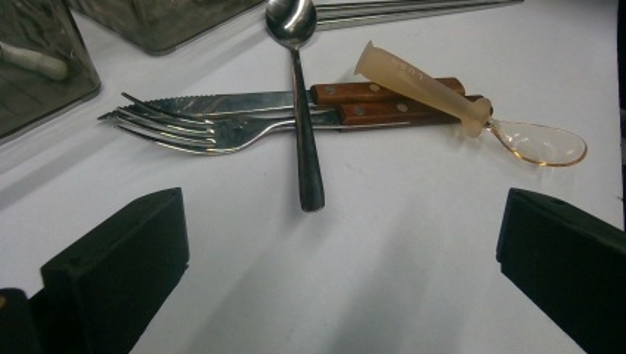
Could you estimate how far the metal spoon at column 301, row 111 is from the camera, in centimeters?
Approximately 16.8 centimeters.
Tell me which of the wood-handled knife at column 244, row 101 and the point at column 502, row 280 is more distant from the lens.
The wood-handled knife at column 244, row 101 is further away.
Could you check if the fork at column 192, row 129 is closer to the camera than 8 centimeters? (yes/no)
No
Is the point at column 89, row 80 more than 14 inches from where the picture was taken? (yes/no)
No
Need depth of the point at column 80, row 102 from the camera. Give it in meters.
About 0.163 meters.
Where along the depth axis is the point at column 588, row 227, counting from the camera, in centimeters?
It's 6.1 centimeters away.
